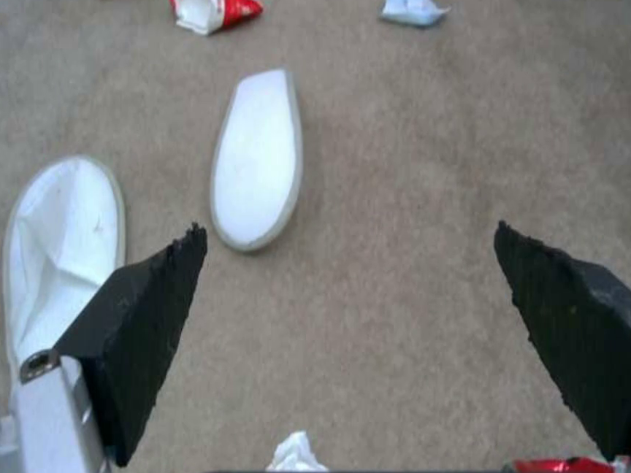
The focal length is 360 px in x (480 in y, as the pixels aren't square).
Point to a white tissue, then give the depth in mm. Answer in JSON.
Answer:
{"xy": [293, 452], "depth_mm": 254}

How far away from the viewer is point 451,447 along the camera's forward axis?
28.7 cm

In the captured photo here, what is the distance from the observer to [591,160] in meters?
0.48

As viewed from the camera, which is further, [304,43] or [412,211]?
[304,43]

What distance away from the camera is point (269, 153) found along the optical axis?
400 mm

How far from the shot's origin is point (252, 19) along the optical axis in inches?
25.78

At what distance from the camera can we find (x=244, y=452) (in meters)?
0.28

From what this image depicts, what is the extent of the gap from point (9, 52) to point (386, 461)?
0.70 meters

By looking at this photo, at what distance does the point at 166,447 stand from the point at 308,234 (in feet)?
0.67

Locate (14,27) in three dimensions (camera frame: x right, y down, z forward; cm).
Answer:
(-50.2, -26.2, 60.6)

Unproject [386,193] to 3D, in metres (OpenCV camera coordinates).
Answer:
(0.088, -0.040, 0.435)

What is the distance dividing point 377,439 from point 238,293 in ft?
0.55

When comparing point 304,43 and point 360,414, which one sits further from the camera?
point 304,43

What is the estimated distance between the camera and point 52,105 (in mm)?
501

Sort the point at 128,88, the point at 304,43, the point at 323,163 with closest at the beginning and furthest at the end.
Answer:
1. the point at 323,163
2. the point at 128,88
3. the point at 304,43

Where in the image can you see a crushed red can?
(564, 465)

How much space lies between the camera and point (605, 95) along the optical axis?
568 mm

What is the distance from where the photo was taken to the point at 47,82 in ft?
1.73

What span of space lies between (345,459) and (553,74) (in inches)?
23.82
